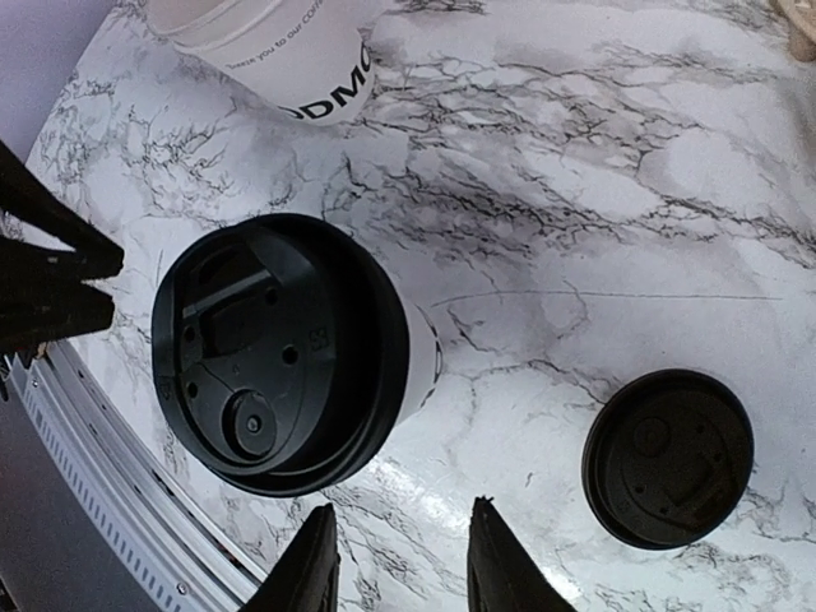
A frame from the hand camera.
For the slowest grab of the black lid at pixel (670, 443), should the gripper parked at the left or right edge of the picture be used?
Answer: Left
Suppose the black lid gets nudged to the right in the picture; would it end up more centred?
Answer: No
